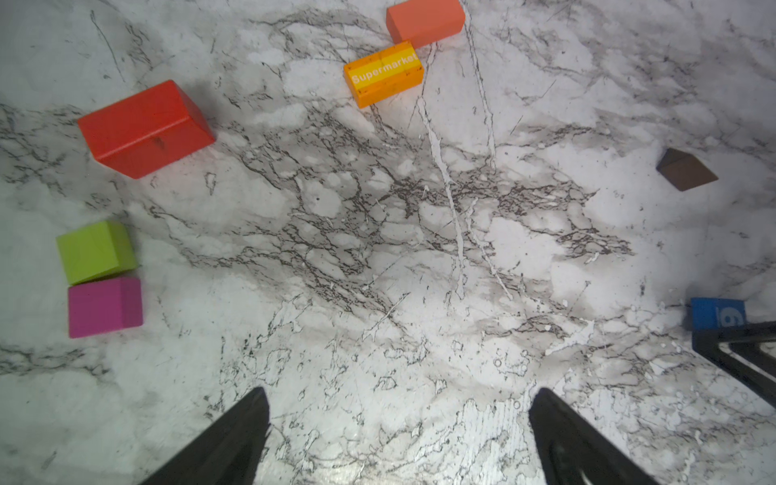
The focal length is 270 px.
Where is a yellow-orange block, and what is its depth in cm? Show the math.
Position in the image: (386, 73)
Edge pixels: (350, 88), (418, 59)
Span in pixels = sqrt((418 - 350)^2 + (88 - 59)^2) = 74 px
True span: about 5.9 cm
Distance = focal length * true span / span in pixels = 270 * 5.9 / 74 = 21.5 cm
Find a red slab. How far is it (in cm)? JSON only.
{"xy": [141, 133], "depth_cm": 17.1}
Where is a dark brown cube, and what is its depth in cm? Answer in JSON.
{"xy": [680, 167], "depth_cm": 22.6}
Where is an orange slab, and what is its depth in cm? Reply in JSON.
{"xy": [418, 21], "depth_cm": 22.1}
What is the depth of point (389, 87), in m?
0.215
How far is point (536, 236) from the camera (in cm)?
22.0
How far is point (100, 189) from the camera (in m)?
0.191
